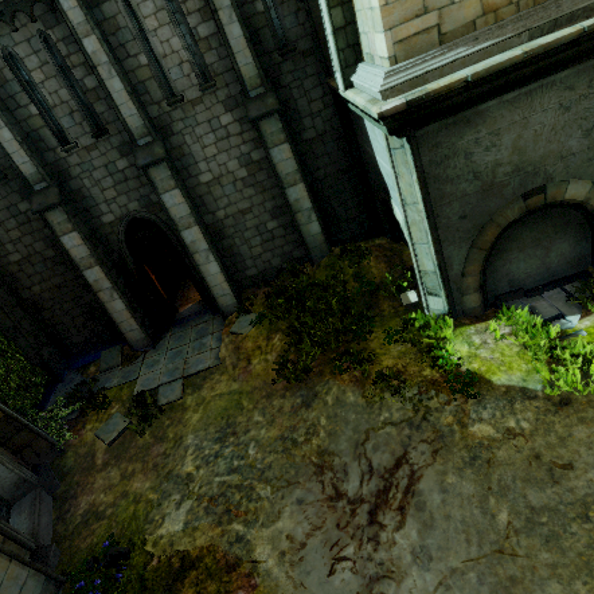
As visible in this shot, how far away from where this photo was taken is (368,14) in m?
7.41

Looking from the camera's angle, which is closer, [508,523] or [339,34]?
[508,523]

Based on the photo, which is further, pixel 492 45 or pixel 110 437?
pixel 110 437

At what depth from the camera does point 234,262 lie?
540 inches

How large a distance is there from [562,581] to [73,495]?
1022 cm

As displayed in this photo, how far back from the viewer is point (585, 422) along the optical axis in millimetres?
6983

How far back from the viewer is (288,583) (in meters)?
6.85

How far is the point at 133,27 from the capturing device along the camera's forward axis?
10388 millimetres

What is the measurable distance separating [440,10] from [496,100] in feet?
5.66

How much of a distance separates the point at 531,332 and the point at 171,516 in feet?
26.7

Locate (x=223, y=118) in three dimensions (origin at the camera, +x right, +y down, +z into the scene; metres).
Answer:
(-2.01, -4.89, 11.68)

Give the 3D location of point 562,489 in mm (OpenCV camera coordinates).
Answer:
(3970, 2876, 6509)

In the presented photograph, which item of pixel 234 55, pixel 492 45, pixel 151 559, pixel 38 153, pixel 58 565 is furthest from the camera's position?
pixel 38 153

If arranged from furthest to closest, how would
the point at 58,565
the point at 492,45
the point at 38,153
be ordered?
the point at 38,153
the point at 58,565
the point at 492,45

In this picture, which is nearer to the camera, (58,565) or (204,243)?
(58,565)

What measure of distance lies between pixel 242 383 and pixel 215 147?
259 inches

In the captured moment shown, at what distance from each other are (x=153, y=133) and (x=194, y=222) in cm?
253

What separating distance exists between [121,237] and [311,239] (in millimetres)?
5772

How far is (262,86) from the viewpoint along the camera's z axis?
10982mm

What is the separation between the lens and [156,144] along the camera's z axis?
11.3 metres

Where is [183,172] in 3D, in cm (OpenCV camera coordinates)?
(-326, -359, 1227)

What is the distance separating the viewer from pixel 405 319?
9.69m

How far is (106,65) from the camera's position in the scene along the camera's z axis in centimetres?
1036
